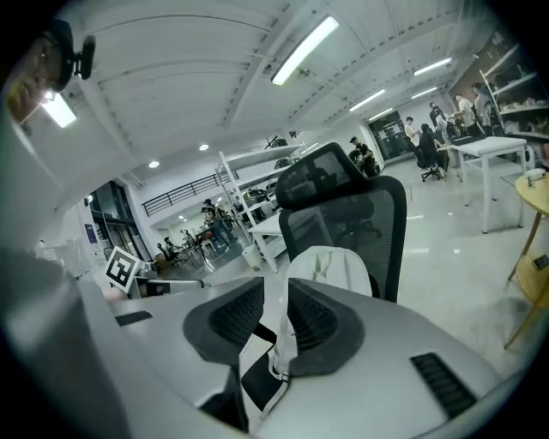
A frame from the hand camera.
- What's the distance between point (214, 101) and point (270, 229)?
(A) 27.5 feet
(B) 52.4 feet
(C) 14.4 feet
(D) 7.6 feet
- (D) 7.6 feet
- Quick one: point (248, 123) or point (270, 229), which is farther out from the camera?
(A) point (270, 229)
(B) point (248, 123)
- (B) point (248, 123)
- Not the pixel distance, the real one: how far is point (248, 123) from point (268, 257)?
(A) 18.9 feet
(B) 36.1 feet
(C) 5.1 feet
(D) 9.8 feet
- (D) 9.8 feet
- Under 3 feet from the camera, point (281, 256)?
(A) Yes
(B) No
- (B) No
- How much further from the camera does point (280, 151) appear to be than point (268, 257)?
(A) 0.6 feet
(B) 1.2 feet
(C) 2.4 feet
(D) 0.3 feet
- (C) 2.4 feet
- Tell me the distance between the camera and point (214, 101).
(A) 2.5 feet
(B) 1.2 feet
(C) 0.5 feet
(D) 5.4 feet
- (D) 5.4 feet
- distance from camera to point (262, 195)?
(A) 7.0 feet
(B) 3.9 feet
- (A) 7.0 feet
